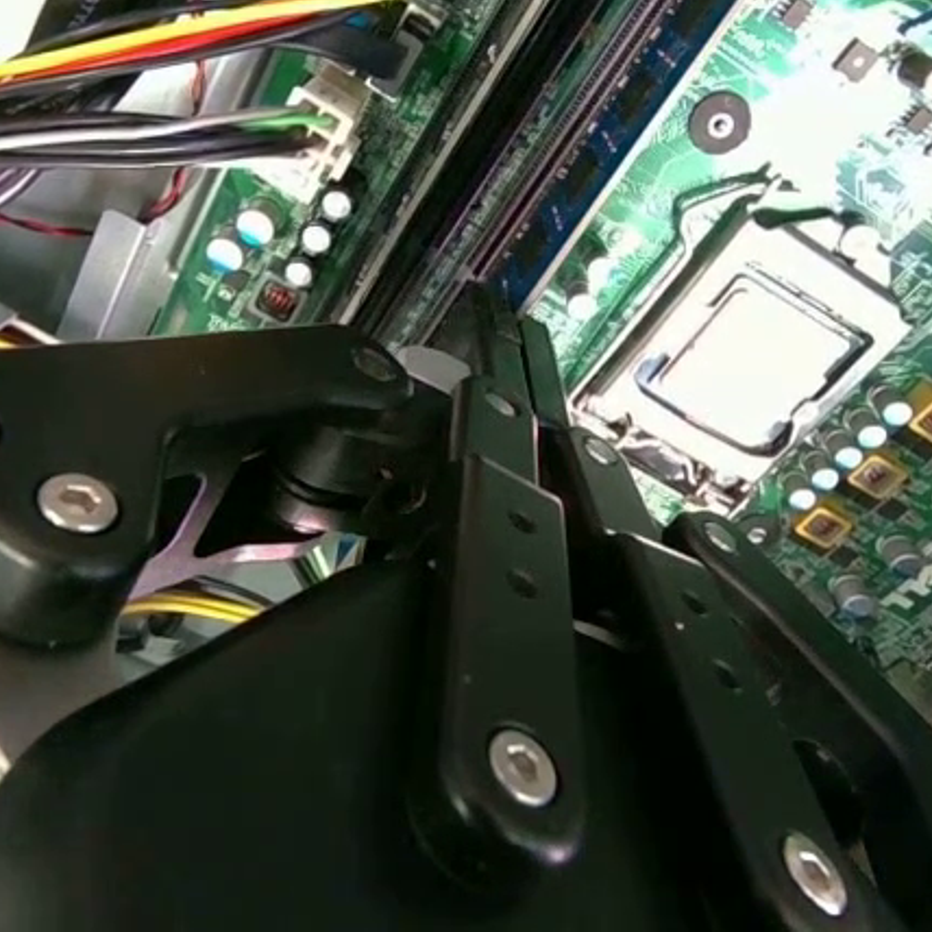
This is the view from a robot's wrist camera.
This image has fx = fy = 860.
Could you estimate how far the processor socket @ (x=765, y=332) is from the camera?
18.6 cm

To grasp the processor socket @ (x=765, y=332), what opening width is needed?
5.6 cm

